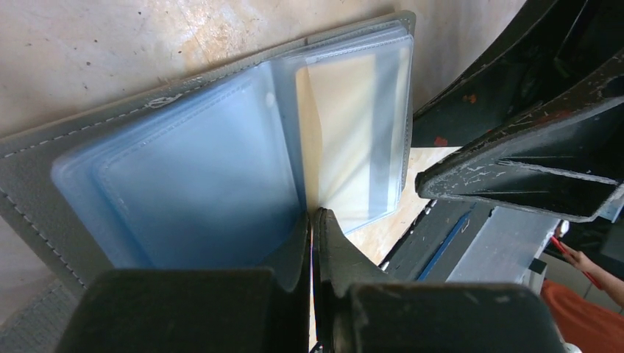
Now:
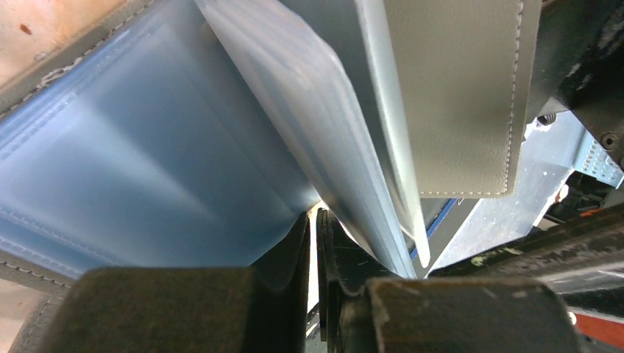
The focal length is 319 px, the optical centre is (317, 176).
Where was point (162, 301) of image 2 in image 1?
on the gripper
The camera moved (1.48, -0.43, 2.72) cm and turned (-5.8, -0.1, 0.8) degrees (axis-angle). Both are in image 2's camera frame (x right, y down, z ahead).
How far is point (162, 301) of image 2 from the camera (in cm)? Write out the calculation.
Match in image 1: it moves with the camera, so can't triangulate
Depth by eye ≈ 3.2 cm
